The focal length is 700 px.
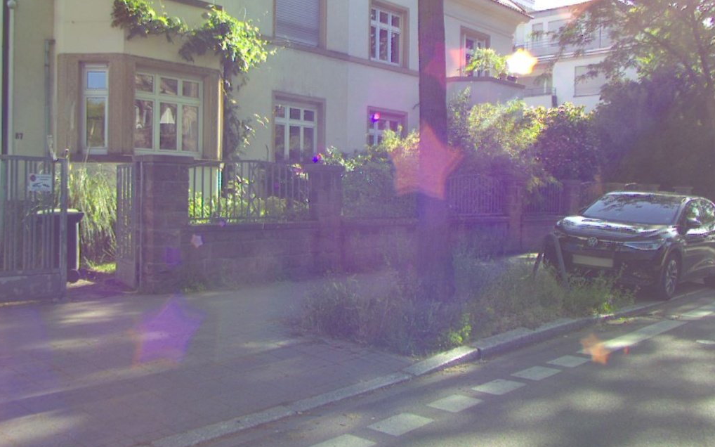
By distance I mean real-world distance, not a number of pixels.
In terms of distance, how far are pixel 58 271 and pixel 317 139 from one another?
1189cm

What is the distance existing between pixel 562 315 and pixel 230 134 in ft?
32.4

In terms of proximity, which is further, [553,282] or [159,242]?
[553,282]

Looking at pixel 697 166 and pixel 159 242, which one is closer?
pixel 159 242

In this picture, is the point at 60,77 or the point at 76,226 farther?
the point at 60,77

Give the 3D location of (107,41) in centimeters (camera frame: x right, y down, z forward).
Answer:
(-476, -332, 1260)

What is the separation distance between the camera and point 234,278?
9854 millimetres

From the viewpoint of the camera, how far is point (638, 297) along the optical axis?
11.3 metres

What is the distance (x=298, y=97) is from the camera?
1852 cm

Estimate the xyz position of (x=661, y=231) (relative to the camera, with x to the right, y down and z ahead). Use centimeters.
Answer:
(452, 10, 1143)

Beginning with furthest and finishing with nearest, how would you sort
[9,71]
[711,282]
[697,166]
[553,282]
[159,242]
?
[697,166] → [711,282] → [9,71] → [553,282] → [159,242]

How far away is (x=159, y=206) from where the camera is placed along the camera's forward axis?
29.4ft

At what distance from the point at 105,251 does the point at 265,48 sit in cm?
662

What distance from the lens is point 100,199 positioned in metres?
11.5

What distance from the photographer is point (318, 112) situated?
63.2ft

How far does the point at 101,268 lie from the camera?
10360mm

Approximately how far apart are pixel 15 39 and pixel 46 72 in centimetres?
80

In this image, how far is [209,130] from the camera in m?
14.4

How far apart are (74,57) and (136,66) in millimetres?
1178

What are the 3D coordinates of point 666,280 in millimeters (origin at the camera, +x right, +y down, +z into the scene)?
(4567, 810, 11419)

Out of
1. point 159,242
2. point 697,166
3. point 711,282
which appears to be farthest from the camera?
point 697,166

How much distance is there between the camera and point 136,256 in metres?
9.05

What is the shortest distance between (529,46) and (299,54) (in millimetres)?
28663
